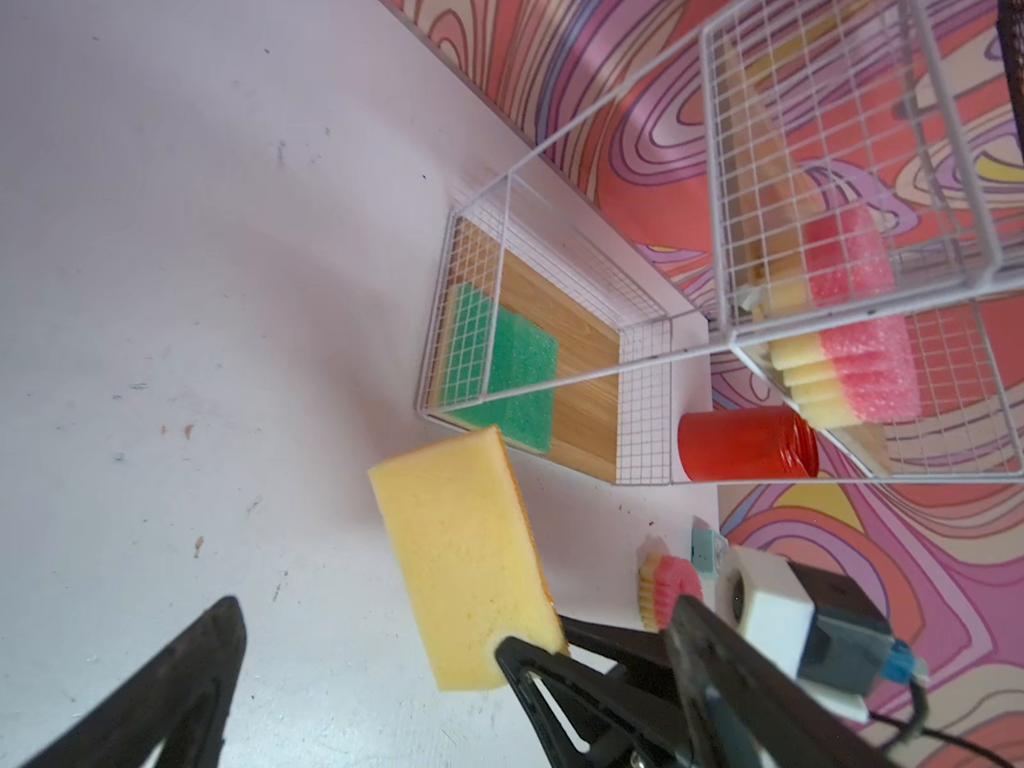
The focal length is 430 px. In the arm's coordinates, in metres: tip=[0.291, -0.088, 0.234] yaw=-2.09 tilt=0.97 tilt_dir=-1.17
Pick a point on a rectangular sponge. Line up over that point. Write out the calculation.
Rectangular sponge: at (445, 490)
Where the gripper would land: (209, 541)
Error right in the image ≈ 0.075 m
Error up in the image ≈ 0.027 m
Image right, in the arm's axes = (cos(yaw), sin(yaw)) = (cos(-2.09), sin(-2.09)) = (-0.496, -0.868)
Image up, in the arm's axes = (-sin(yaw), cos(yaw)) = (0.868, -0.496)
Move = error right × image right + error up × image up = 0.075 × (-0.496, -0.868) + 0.027 × (0.868, -0.496) = (-0.014, -0.078) m
New position = tip + move = (0.291, -0.088) + (-0.014, -0.078) = (0.277, -0.166) m
Length of the move = √((-0.014)² + (-0.078)²) = 0.079 m
Lined up to begin with (within 0.02 m)? 0.079 ≥ 0.02, so no
